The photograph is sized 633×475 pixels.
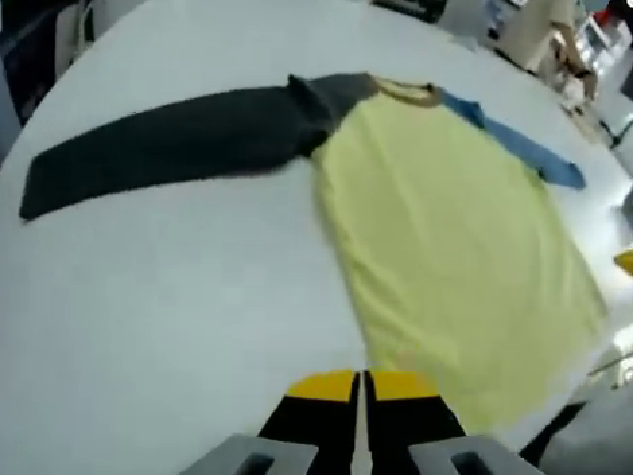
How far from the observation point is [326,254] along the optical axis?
0.204 metres

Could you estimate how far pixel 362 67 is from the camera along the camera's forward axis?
360 millimetres

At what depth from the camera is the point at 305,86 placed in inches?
10.10

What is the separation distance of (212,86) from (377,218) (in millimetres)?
211

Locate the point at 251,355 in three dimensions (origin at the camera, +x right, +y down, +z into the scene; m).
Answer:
(-0.040, 0.069, 0.157)

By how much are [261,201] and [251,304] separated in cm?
7.7

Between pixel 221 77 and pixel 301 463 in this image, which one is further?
pixel 221 77

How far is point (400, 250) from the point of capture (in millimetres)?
222

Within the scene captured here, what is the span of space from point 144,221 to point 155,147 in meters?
0.064

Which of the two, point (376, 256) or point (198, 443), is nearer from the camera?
point (198, 443)

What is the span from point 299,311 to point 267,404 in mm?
63

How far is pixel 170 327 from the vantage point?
14.9cm

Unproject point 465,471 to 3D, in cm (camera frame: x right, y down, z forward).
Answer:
(3.5, 5.9, 4.6)

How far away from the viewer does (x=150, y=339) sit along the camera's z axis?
5.55 inches

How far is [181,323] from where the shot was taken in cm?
15.2

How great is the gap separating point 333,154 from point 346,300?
0.432 ft

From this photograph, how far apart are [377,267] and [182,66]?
0.294m

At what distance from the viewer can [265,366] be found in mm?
156

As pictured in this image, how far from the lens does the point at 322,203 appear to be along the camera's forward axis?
22.3 cm

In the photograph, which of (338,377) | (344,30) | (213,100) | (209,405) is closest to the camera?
(338,377)

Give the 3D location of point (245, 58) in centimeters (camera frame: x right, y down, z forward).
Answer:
(-9.2, -21.2, 28.8)

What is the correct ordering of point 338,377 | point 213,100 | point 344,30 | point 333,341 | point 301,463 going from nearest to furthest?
point 301,463
point 338,377
point 333,341
point 213,100
point 344,30

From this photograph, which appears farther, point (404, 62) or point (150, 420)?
point (404, 62)
